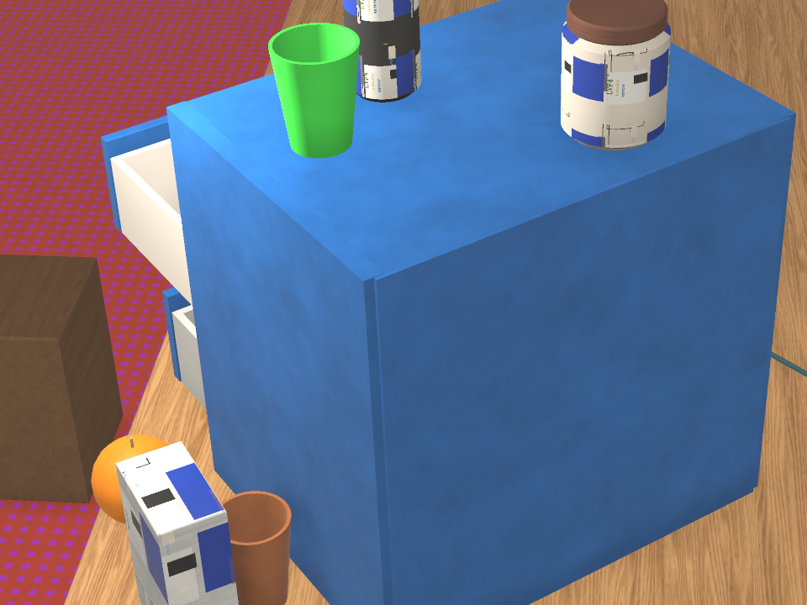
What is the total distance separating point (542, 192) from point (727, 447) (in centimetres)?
36.7

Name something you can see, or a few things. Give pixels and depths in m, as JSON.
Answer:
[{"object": "cup", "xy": [317, 86], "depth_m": 1.296}, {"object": "box", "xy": [176, 530], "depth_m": 1.343}]

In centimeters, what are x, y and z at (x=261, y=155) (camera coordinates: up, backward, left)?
(11.3, -134.8, 10.9)

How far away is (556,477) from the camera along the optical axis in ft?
4.651

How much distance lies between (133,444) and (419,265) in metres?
0.442

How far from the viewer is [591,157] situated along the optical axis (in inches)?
52.23

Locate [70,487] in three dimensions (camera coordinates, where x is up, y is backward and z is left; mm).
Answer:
(-314, -2959, 565)

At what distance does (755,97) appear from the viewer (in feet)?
4.569

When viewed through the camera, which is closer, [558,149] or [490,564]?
[558,149]

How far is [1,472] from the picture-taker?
2957 millimetres

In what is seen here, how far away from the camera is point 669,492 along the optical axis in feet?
4.970

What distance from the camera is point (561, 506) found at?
1.440 metres

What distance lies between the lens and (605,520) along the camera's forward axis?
1483 millimetres

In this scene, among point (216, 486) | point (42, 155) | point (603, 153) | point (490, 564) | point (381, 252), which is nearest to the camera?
point (381, 252)

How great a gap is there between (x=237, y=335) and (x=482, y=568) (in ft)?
0.918

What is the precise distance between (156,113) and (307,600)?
2739mm

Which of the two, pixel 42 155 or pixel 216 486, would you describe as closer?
pixel 216 486

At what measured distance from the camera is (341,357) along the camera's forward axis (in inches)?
50.44
